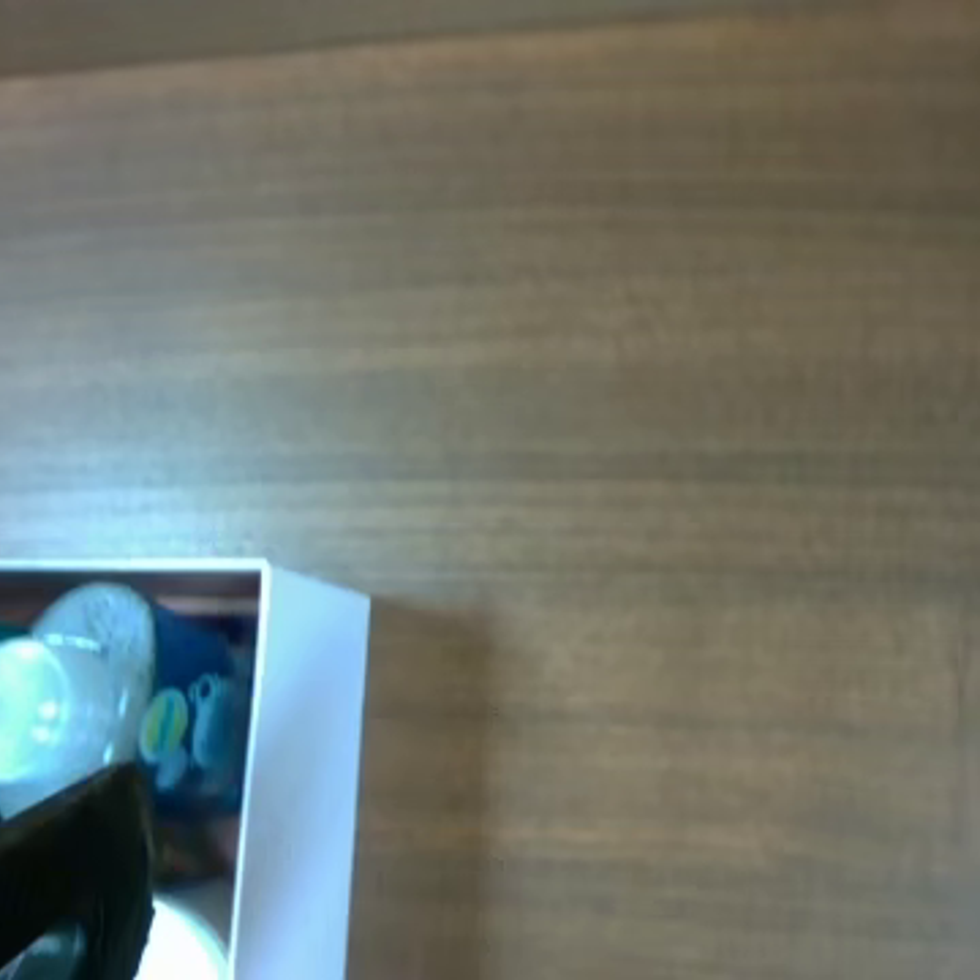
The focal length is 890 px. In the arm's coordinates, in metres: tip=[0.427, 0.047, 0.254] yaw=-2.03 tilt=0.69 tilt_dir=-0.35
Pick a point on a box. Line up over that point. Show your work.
Box: pixel (287, 902)
Going straight down, the gripper lands at: (663, 745)
Error right in the image ≈ -0.125 m
Error up in the image ≈ -0.052 m
Image right, in the arm's axes = (cos(yaw), sin(yaw)) = (cos(-2.03), sin(-2.03)) = (-0.443, -0.896)
Image up, in the arm's axes = (-sin(yaw), cos(yaw)) = (0.896, -0.443)
Move = error right · image right + error up · image up = -0.125 · (-0.443, -0.896) + (-0.052) · (0.896, -0.443) = (0.009, 0.135) m
Target = tip + move = (0.427, 0.047) + (0.009, 0.135) = (0.436, 0.182) m
Distance to move = √(0.009² + 0.135²) = 0.135 m
Lined up before the move (within 0.02 m)? 0.135 ≥ 0.02, so no
